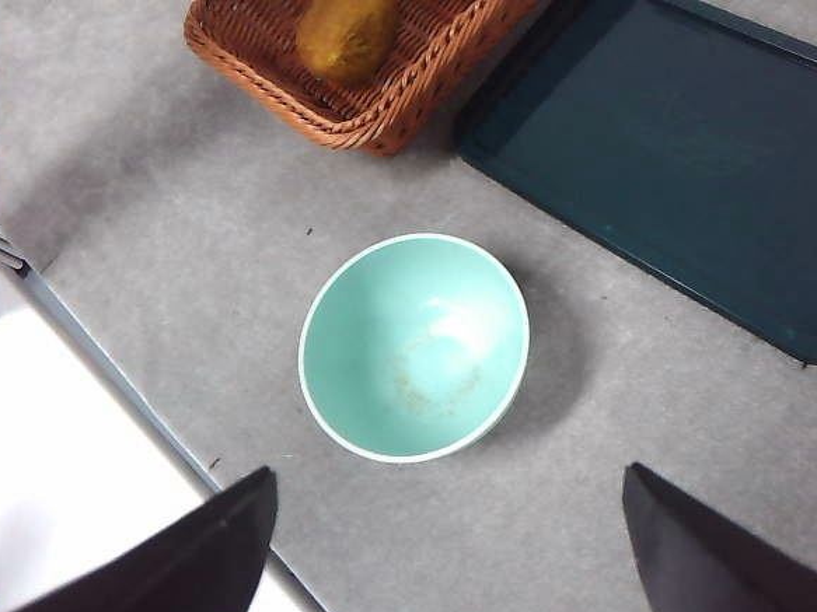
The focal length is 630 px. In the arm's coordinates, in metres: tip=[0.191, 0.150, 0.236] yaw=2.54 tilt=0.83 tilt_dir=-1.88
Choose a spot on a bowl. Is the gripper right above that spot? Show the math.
Bowl: pixel (415, 348)
Spot straight below the gripper: (576, 561)
Offset right in the picture ≈ -0.083 m
Offset up in the picture ≈ 0.118 m
Picture right, in the arm's axes = (cos(yaw), sin(yaw)) = (cos(2.54), sin(2.54)) = (-0.824, 0.566)
Picture up, in the arm's axes = (-sin(yaw), cos(yaw)) = (-0.566, -0.824)
Move = offset right · picture right + offset up · picture up = -0.083 · (-0.824, 0.566) + 0.118 · (-0.566, -0.824) = (0.002, -0.144) m
Goal = tip + move = (0.191, 0.150) + (0.002, -0.144) = (0.193, 0.006) m
Distance to move = √(0.002² + (-0.144)²) = 0.144 m
Lined up (within 0.02 m)? 0.144 ≥ 0.02, so no
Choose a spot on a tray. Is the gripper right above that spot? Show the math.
Tray: pixel (691, 154)
Spot straight below the gripper: (576, 561)
Offset right in the picture ≈ 0.083 m
Offset up in the picture ≈ 0.217 m
Picture right, in the arm's axes = (cos(yaw), sin(yaw)) = (cos(2.54), sin(2.54)) = (-0.824, 0.566)
Picture up, in the arm's axes = (-sin(yaw), cos(yaw)) = (-0.566, -0.824)
Move = offset right · picture right + offset up · picture up = 0.083 · (-0.824, 0.566) + 0.217 · (-0.566, -0.824) = (-0.191, -0.132) m
Goal = tip + move = (0.191, 0.150) + (-0.191, -0.132) = (0.000, 0.018) m
Distance to move = √((-0.191)² + (-0.132)²) = 0.232 m
Lined up (within 0.02 m)? 0.232 ≥ 0.02, so no
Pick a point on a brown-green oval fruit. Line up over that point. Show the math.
Brown-green oval fruit: pixel (346, 37)
Spot straight below the gripper: (576, 561)
Offset right in the picture ≈ -0.116 m
Offset up in the picture ≈ 0.316 m
Picture right, in the arm's axes = (cos(yaw), sin(yaw)) = (cos(2.54), sin(2.54)) = (-0.824, 0.566)
Picture up, in the arm's axes = (-sin(yaw), cos(yaw)) = (-0.566, -0.824)
Move = offset right · picture right + offset up · picture up = -0.116 · (-0.824, 0.566) + 0.316 · (-0.566, -0.824) = (-0.083, -0.326) m
Goal = tip + move = (0.191, 0.150) + (-0.083, -0.326) = (0.108, -0.176) m
Distance to move = √((-0.083)² + (-0.326)²) = 0.336 m
Lined up before moving (within 0.02 m)? 0.336 ≥ 0.02, so no
